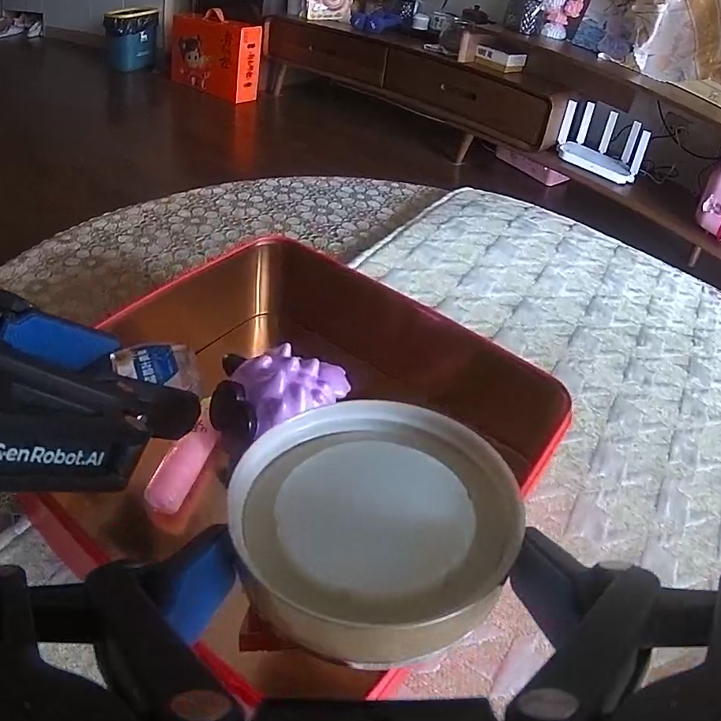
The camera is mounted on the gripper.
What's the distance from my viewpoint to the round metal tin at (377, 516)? Looks like 0.134 m.
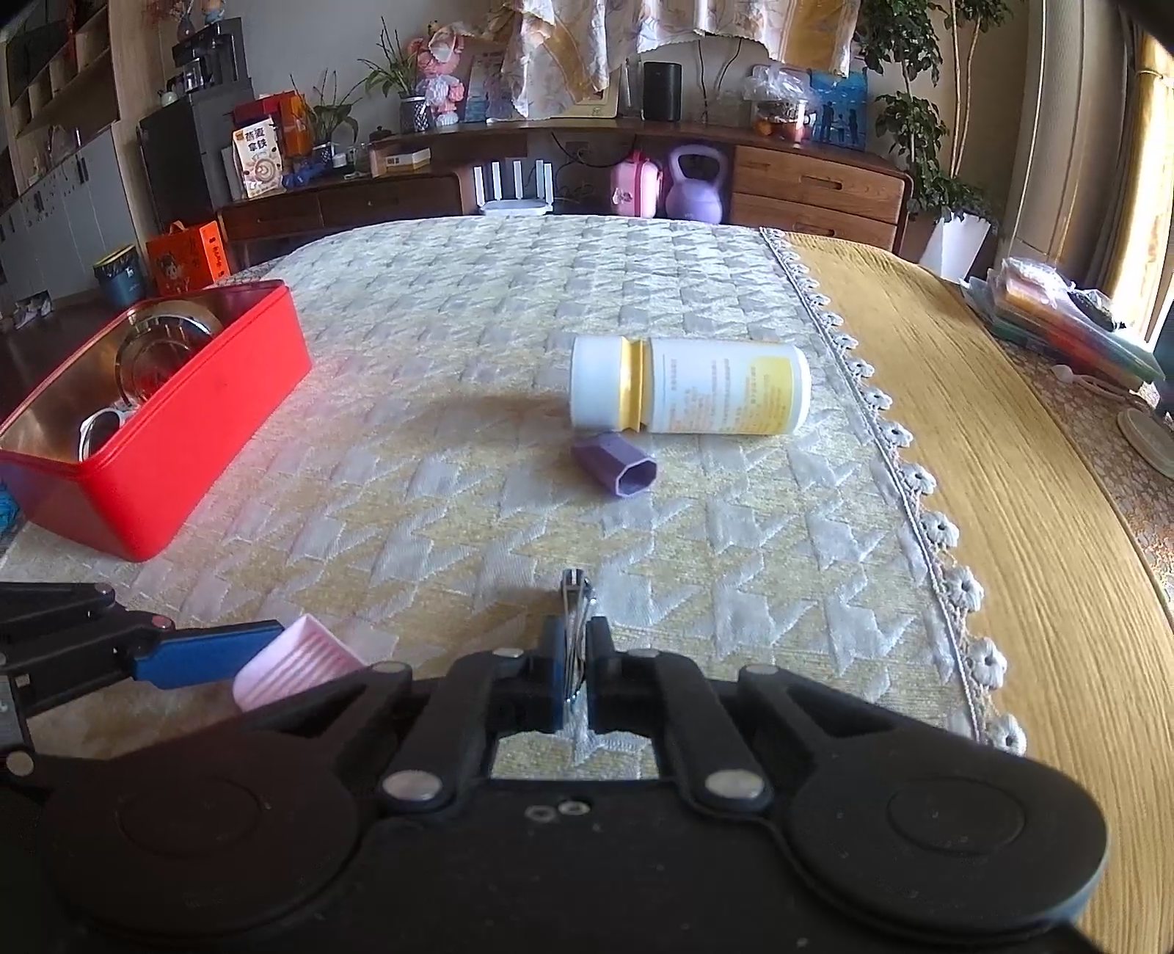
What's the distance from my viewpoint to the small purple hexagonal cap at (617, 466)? Looks like 0.221 m.
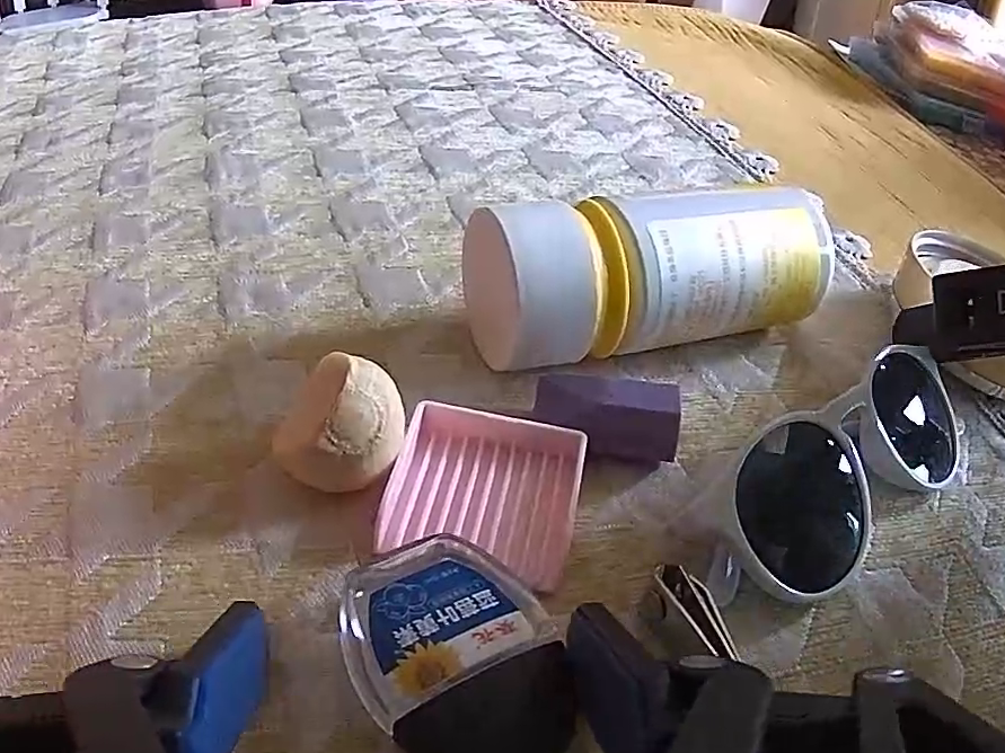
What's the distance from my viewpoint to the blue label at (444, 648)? Looks like 0.150 m.
